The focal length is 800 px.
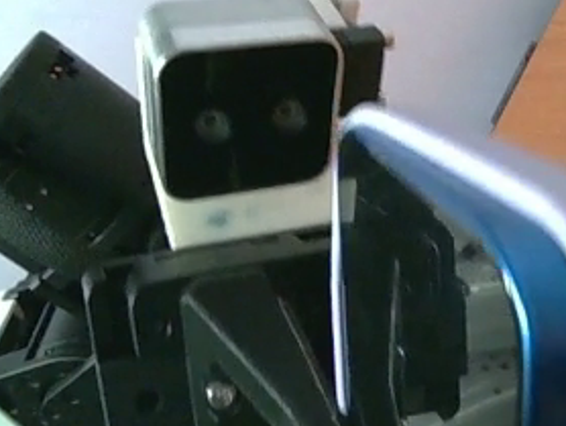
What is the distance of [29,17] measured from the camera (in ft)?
2.167

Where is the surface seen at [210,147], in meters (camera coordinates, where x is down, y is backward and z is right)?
(-0.015, -0.189, -0.016)

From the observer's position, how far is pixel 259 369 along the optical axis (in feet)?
0.562

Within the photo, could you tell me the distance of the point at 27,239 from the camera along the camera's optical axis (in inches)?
11.40

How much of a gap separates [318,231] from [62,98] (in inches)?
4.53

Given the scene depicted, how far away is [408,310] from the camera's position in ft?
0.386

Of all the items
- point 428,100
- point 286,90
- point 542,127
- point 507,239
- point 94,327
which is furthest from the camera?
point 428,100

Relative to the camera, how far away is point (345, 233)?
13.9 cm

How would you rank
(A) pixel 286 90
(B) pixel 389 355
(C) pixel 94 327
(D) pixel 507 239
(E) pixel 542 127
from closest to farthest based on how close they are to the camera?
(D) pixel 507 239, (B) pixel 389 355, (A) pixel 286 90, (C) pixel 94 327, (E) pixel 542 127

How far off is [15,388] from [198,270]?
6.29 inches

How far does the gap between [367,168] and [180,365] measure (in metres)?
0.108

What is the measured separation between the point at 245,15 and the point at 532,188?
0.363 ft

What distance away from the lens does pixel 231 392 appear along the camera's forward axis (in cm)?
19.0

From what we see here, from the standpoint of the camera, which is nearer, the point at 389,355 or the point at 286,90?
the point at 389,355

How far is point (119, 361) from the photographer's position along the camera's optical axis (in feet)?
0.685

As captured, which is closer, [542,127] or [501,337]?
[501,337]

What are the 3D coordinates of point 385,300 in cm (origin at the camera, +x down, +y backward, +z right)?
(1.4, -12.7, 1.7)

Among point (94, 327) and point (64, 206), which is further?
point (64, 206)

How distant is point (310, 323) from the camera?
18.8 cm

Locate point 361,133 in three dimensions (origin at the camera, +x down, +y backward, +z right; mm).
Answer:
(-13, -126, 13)

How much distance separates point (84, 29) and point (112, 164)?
1.383ft

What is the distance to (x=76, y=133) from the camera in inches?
11.06
